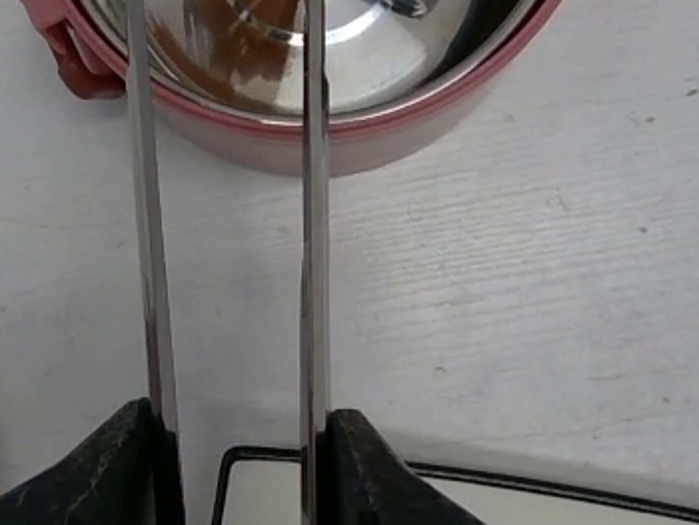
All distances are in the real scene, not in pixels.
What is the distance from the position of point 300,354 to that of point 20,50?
13.7cm

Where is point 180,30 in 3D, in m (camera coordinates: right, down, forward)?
(-0.055, -0.074, 0.256)

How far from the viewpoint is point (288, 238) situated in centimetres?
25.8

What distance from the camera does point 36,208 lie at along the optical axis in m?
0.256

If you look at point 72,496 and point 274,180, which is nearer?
point 72,496

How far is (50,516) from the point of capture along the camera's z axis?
86mm

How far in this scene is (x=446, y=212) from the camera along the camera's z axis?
10.23 inches

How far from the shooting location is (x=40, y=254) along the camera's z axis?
25.6 centimetres

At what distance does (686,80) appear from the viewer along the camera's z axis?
263 mm

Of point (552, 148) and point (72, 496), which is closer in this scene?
point (72, 496)

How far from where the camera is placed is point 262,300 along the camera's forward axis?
0.257 metres

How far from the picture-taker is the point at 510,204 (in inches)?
10.25

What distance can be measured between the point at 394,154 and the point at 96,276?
0.343ft

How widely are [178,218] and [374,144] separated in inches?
2.84

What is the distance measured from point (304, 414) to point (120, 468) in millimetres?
144

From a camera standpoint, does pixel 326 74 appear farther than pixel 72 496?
Yes

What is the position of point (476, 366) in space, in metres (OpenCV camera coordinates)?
(0.041, 0.034, 0.258)

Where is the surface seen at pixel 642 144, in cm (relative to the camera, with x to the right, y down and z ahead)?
(9.2, -3.7, 26.2)

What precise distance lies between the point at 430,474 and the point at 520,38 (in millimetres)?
129

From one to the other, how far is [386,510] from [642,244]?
19.5cm

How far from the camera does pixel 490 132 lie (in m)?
0.261
